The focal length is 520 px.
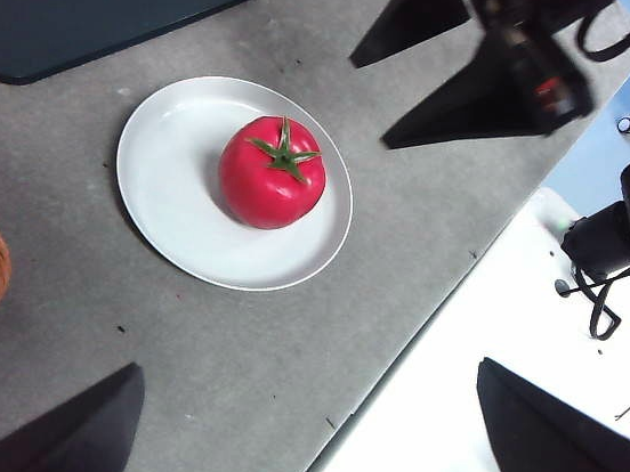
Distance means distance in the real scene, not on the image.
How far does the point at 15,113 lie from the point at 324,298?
10.20 inches

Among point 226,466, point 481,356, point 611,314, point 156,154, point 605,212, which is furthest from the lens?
point 611,314

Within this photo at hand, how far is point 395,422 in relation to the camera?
388 millimetres

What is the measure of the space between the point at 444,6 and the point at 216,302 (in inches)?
9.41

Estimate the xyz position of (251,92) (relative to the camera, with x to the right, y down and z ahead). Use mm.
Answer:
(-54, -122, 443)

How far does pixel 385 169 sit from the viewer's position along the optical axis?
1.614 feet

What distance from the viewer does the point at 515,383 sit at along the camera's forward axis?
0.343 ft

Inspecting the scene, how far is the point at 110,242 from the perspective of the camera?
1.169ft

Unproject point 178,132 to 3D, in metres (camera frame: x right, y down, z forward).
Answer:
(-0.107, -0.081, 0.409)

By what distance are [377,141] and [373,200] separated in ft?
0.217

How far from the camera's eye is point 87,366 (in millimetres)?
319

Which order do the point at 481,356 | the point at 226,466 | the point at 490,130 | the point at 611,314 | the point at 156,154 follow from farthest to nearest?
1. the point at 611,314
2. the point at 481,356
3. the point at 156,154
4. the point at 226,466
5. the point at 490,130

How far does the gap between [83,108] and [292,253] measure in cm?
19.0

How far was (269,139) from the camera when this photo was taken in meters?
0.373

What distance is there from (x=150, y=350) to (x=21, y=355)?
7.4cm

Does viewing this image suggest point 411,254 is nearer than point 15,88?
No

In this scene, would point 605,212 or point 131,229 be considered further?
point 605,212

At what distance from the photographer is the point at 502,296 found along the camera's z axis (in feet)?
1.590

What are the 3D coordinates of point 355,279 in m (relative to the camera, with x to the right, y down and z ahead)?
(0.034, 0.036, 0.427)

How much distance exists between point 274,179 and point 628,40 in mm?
241

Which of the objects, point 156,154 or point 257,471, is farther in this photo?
point 156,154

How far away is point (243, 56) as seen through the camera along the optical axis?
0.476m

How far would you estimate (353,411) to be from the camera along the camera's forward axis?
1.244 feet
